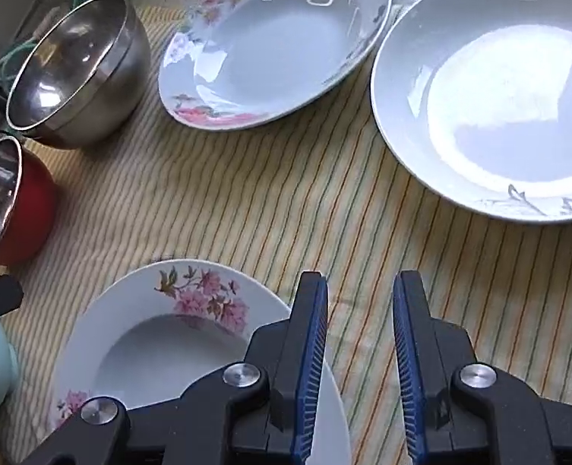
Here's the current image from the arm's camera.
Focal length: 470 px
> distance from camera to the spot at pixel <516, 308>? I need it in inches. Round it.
It's about 8 in away.
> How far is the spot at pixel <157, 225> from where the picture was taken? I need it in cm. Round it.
32 cm, roughly.
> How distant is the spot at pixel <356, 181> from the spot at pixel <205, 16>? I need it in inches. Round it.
Roughly 8 in.
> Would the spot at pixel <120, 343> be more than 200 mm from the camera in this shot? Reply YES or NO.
YES
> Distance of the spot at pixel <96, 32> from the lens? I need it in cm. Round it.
Roughly 37 cm from the viewpoint.
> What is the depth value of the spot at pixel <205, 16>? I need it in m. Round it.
Close to 0.35 m.
